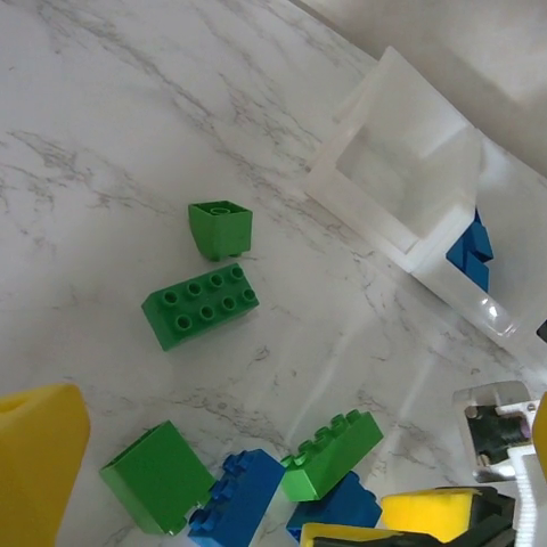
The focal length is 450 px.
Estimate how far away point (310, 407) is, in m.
0.300
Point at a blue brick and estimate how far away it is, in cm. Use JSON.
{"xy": [237, 501], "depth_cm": 21.7}
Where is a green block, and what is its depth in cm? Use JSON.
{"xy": [160, 476], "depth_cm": 20.2}
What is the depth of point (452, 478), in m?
0.345
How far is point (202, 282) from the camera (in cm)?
27.1
